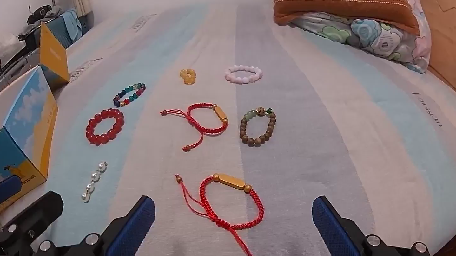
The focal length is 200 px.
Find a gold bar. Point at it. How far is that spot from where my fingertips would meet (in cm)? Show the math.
Where the fingertips would meet: at (237, 199), depth ≈ 12.9 cm
Gold bar: at (229, 180), depth ≈ 19.9 cm
Ahead = object depth − fingertip depth = 19.9 − 12.9 = 7.0 cm
Right of the fingertips ≈ -0.7 cm
Down from the fingertips ≈ 0.0 cm
Straight-line distance = √(ahead² + right² + down²) = √(7.0² + (-0.7)² + 0.0²) = 7.0 cm
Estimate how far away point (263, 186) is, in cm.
20.0
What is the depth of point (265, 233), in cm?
16.6
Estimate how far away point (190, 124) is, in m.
0.26
